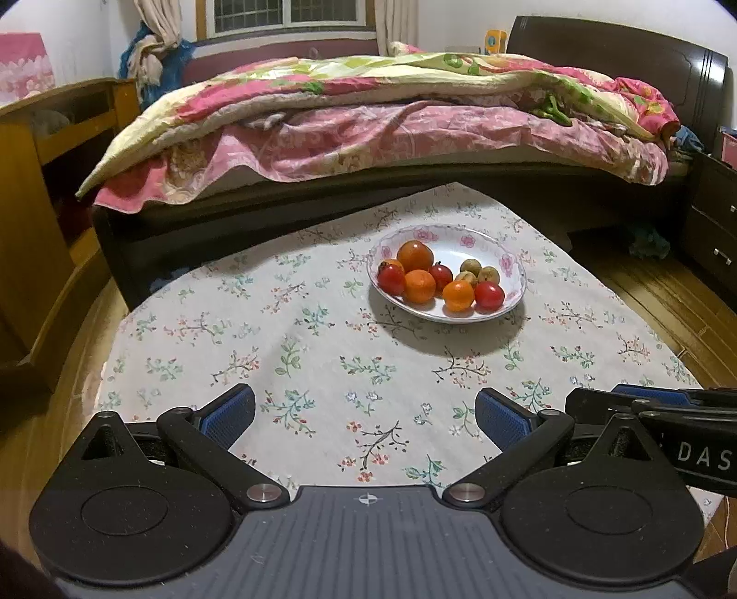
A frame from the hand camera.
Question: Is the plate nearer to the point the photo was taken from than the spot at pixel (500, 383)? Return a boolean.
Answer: False

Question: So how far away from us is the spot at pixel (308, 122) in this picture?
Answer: 43.4 centimeters

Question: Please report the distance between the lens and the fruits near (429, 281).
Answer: 36.2 centimeters

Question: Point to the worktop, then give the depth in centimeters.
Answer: (322, 368), 32.0 centimeters

